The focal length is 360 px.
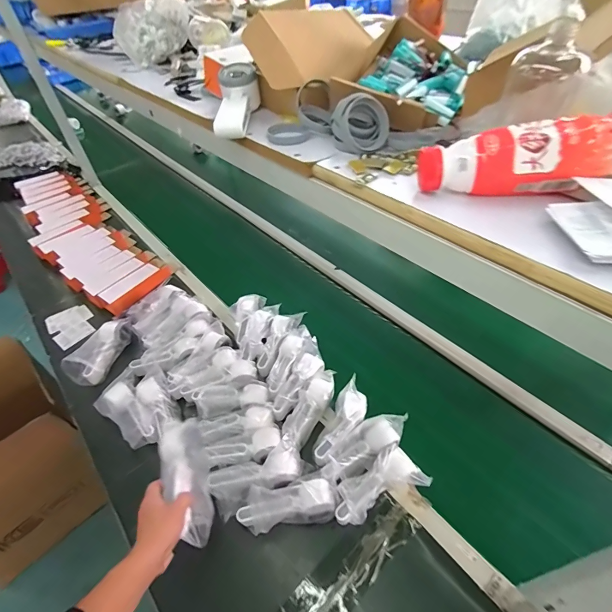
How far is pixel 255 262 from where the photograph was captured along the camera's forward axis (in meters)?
2.14

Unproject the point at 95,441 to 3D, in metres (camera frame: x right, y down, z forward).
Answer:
(-0.474, 0.307, 0.813)

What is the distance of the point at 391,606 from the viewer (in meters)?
0.54

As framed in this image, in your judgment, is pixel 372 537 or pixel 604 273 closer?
pixel 604 273

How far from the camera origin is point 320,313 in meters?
1.17

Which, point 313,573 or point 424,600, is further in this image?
point 313,573

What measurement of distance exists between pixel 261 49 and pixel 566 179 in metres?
0.43

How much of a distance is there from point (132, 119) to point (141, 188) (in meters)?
0.72

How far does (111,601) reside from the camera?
426mm

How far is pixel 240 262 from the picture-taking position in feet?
7.02

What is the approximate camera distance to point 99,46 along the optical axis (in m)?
1.04

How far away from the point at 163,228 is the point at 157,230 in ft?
0.11

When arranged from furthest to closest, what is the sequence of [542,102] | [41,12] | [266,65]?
[41,12]
[266,65]
[542,102]

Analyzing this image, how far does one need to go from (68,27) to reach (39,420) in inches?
49.29

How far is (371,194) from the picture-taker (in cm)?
38.0

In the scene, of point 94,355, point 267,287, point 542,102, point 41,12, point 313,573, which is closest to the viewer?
point 542,102

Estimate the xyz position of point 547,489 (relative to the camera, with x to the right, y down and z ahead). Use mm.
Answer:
(341, 260, 509)

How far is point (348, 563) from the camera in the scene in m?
0.59

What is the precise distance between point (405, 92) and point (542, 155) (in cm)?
21.7

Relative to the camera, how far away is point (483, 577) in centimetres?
56.8

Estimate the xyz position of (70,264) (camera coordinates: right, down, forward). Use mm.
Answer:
(-745, -132, 1141)

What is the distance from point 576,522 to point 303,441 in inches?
17.59

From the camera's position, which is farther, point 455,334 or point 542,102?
point 455,334
